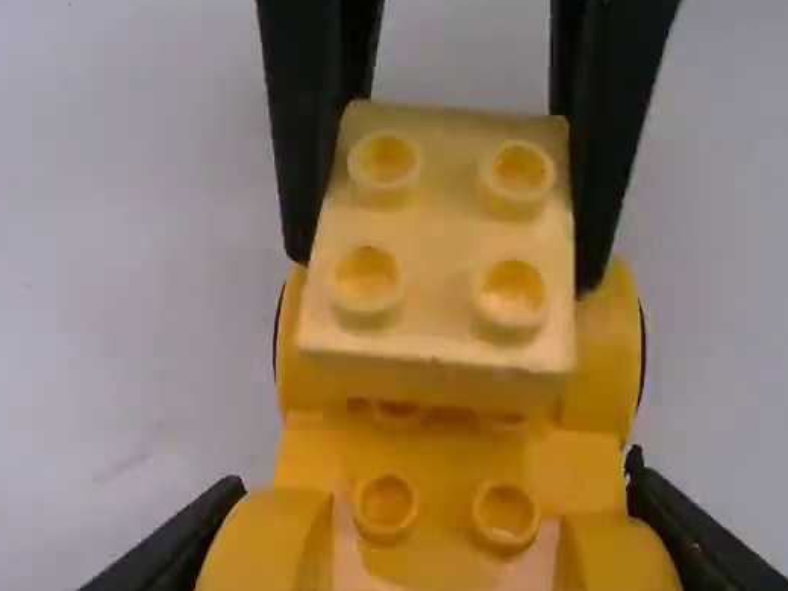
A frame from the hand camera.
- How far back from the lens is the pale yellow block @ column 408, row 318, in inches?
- Around 2.8 in.
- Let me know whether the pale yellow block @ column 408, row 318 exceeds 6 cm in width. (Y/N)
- N
